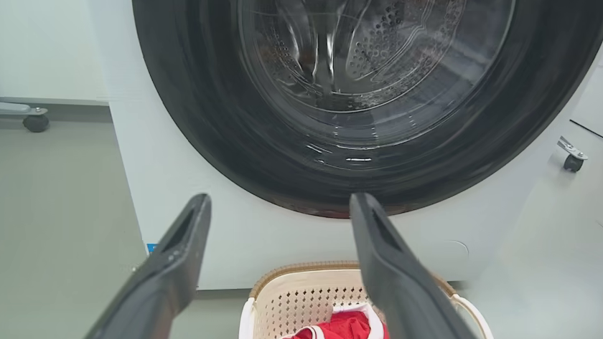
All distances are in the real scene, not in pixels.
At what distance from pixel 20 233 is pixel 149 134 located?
0.50 meters

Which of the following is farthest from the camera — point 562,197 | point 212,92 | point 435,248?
point 562,197

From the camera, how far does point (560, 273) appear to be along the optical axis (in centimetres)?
81.3

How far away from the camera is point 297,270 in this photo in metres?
0.49

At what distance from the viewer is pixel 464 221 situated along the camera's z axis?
56.5cm

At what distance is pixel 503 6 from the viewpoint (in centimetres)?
40.7

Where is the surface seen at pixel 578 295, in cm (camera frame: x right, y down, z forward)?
(61.3, 27.8, 76.1)

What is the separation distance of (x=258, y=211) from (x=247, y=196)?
3.3 centimetres

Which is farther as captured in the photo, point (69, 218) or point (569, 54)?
point (69, 218)

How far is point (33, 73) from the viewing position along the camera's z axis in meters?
1.17

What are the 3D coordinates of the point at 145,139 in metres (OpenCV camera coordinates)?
(-0.200, -0.039, 0.440)

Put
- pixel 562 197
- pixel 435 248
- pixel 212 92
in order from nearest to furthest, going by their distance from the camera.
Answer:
pixel 212 92 < pixel 435 248 < pixel 562 197

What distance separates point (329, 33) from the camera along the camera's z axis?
44.1cm

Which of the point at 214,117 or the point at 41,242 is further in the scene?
the point at 41,242

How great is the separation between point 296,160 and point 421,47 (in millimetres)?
214

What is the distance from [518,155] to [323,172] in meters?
0.27

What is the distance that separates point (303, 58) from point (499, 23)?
0.23 metres

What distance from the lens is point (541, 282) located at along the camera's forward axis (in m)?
0.78

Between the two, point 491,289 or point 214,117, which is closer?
point 214,117

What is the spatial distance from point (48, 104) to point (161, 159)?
106.4 cm

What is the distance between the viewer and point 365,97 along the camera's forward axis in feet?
1.60

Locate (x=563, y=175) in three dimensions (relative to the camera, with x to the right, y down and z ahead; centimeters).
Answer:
(88.2, 2.0, 119.5)

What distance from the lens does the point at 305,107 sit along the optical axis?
0.47 m
